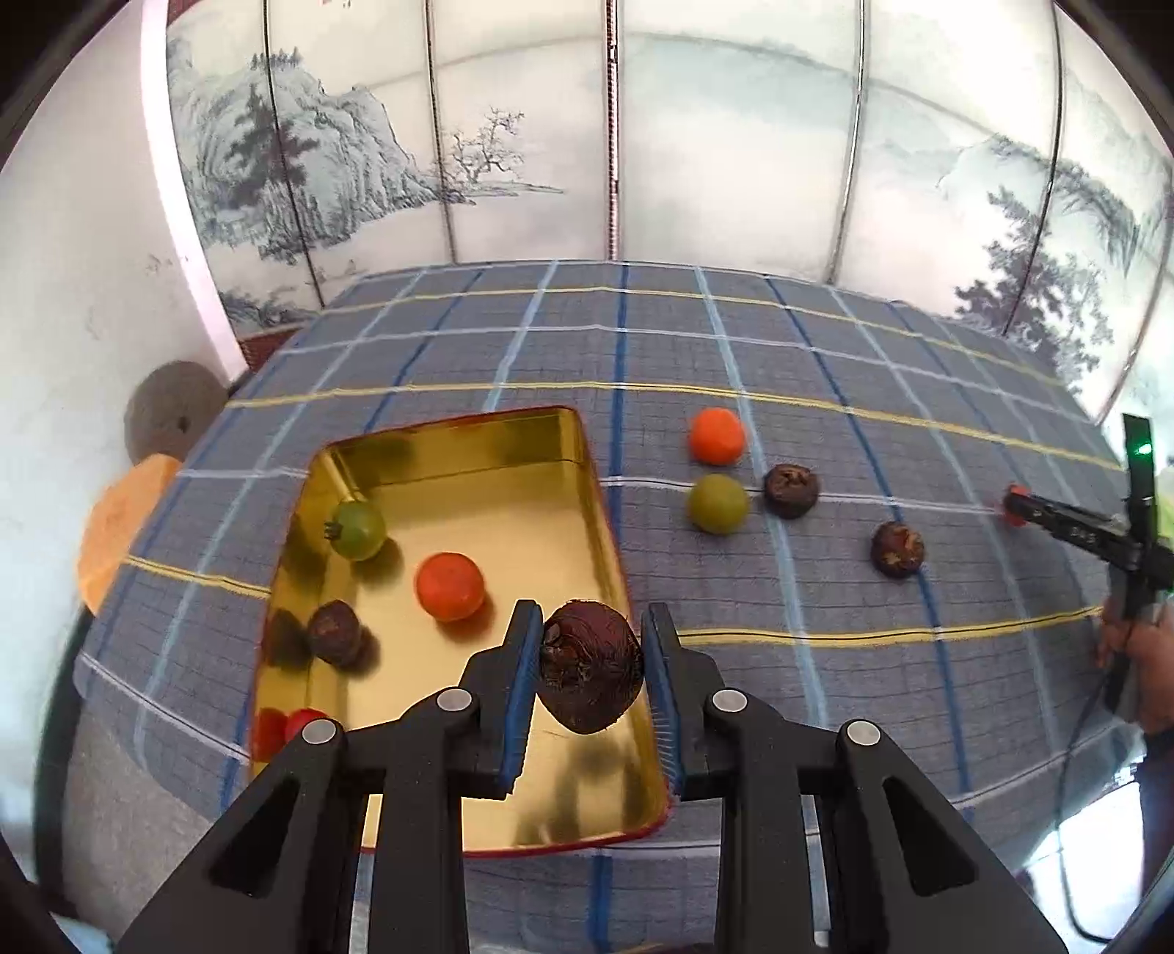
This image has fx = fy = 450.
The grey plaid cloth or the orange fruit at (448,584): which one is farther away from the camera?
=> The grey plaid cloth.
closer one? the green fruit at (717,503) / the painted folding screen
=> The green fruit.
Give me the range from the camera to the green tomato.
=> ~239mm.
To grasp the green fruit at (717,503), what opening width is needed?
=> ~37mm.
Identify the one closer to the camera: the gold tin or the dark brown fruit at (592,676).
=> The dark brown fruit.
